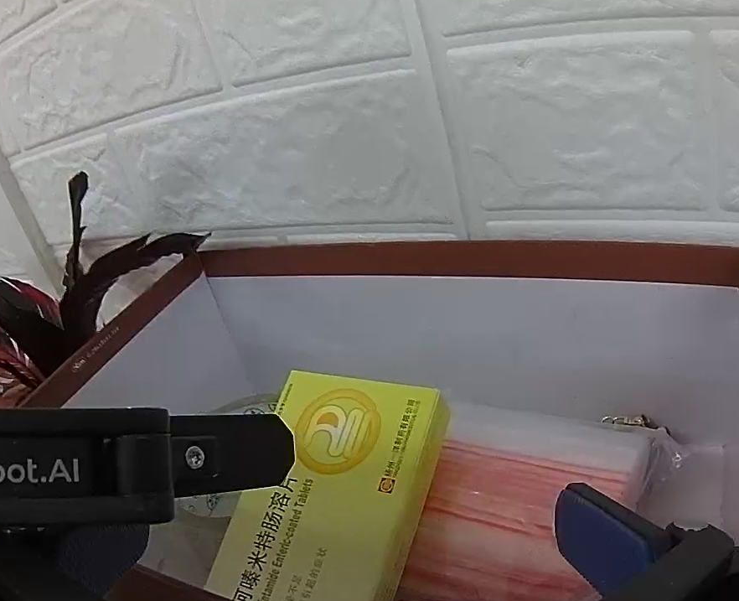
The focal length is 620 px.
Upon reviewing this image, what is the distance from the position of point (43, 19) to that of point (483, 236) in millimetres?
273

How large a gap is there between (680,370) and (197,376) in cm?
25.5

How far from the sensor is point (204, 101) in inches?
11.41

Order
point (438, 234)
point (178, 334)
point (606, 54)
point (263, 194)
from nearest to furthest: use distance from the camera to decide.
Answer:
point (606, 54) < point (438, 234) < point (263, 194) < point (178, 334)

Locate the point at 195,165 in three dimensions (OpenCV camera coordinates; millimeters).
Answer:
(-91, -72, 316)

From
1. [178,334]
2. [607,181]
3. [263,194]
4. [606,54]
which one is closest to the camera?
[606,54]

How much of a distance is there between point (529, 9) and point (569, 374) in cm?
16.3

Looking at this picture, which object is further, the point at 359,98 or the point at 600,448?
the point at 359,98

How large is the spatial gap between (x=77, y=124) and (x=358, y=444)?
258mm

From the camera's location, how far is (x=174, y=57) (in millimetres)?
281

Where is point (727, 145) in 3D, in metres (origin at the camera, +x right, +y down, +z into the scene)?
(0.130, -0.058, 0.197)

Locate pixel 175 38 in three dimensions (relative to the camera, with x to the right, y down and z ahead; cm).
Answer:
(-9.2, -12.7, 27.4)

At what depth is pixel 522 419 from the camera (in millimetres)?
250

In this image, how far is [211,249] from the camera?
0.349 m

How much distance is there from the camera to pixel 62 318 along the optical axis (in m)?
0.294

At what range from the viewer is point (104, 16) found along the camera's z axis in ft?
0.924

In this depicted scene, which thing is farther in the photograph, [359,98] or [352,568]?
[359,98]

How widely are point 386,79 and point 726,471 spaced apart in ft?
0.729

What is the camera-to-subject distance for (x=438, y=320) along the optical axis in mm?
300

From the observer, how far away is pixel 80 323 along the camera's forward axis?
11.42 inches

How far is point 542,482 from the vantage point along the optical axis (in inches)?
8.42

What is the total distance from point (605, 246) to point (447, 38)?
0.103 metres

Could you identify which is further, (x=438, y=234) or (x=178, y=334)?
(x=178, y=334)
